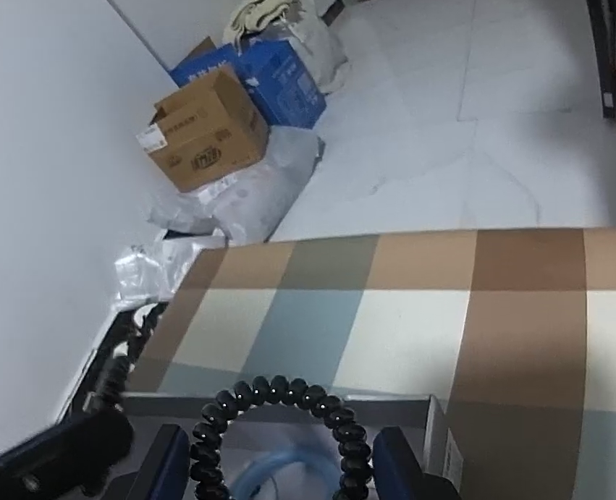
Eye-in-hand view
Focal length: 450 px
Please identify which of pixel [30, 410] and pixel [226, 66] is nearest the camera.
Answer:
Pixel [30, 410]
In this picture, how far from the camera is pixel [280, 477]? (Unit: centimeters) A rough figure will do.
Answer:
19cm
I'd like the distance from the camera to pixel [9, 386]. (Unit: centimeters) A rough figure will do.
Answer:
80cm
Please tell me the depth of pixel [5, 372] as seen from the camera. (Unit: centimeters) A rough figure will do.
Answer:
80cm
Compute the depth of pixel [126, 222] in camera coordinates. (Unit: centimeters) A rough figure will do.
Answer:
110cm
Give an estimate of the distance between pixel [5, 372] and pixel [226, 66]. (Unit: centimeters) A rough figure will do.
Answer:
91cm
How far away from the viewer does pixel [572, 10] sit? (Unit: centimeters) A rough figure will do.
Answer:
123cm
